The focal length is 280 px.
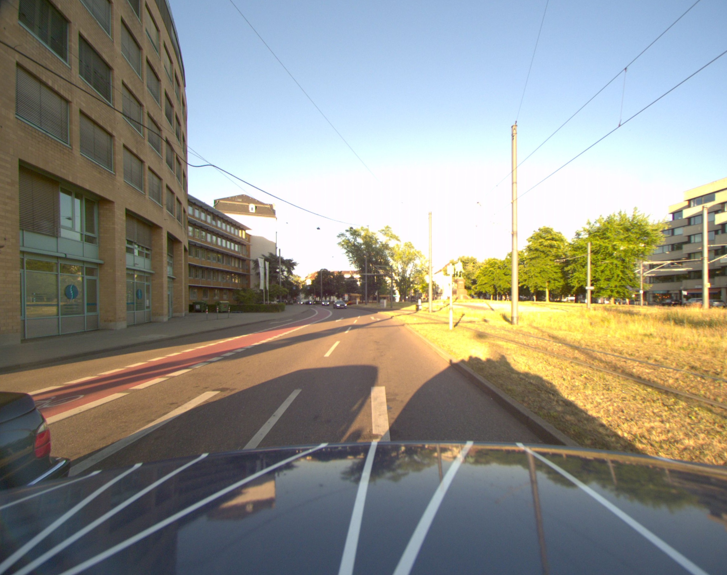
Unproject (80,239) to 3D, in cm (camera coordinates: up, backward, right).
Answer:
(232, -1454, -1375)

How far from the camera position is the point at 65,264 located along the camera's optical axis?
1354 centimetres

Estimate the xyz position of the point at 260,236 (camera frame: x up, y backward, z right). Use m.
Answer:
(11.10, -64.44, -22.55)

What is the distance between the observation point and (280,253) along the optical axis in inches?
2173

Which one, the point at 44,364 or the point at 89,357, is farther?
the point at 89,357

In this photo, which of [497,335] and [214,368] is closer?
[214,368]

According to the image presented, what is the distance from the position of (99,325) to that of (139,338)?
3.80 m

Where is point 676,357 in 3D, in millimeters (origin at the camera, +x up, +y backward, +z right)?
(-1917, -7298, 8623)

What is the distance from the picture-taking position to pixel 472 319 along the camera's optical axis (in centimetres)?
2067

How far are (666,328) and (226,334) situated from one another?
23.3 metres

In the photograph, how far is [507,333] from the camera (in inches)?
514

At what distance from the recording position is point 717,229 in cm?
5483

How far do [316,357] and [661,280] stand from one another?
103 metres

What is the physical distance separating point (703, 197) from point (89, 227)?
101193 mm

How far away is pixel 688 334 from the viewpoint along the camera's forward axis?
11837 mm

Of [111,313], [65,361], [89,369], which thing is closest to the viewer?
[89,369]

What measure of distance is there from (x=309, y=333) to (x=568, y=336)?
11904mm

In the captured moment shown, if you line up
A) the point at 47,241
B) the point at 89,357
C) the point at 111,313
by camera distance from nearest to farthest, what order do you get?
the point at 89,357, the point at 47,241, the point at 111,313

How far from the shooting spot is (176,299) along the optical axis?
2591 centimetres

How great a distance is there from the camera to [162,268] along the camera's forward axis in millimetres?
20972

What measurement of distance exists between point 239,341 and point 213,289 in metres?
40.1

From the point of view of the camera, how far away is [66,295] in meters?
13.5

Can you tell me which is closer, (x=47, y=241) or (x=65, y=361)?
(x=65, y=361)
